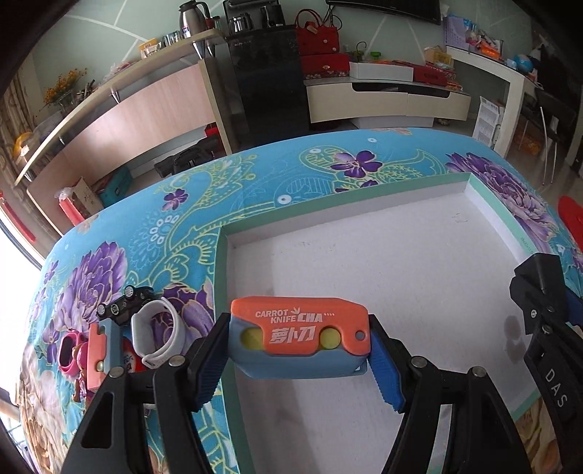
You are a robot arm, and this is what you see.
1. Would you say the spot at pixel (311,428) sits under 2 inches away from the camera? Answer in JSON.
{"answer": false}
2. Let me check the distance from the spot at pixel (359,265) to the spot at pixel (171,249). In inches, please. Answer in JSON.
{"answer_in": 7.7}
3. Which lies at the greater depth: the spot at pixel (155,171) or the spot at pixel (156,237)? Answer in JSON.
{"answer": "spot at pixel (155,171)"}
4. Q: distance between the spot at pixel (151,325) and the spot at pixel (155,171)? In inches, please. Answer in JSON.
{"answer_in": 61.0}
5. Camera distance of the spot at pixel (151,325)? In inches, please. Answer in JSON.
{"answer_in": 6.9}
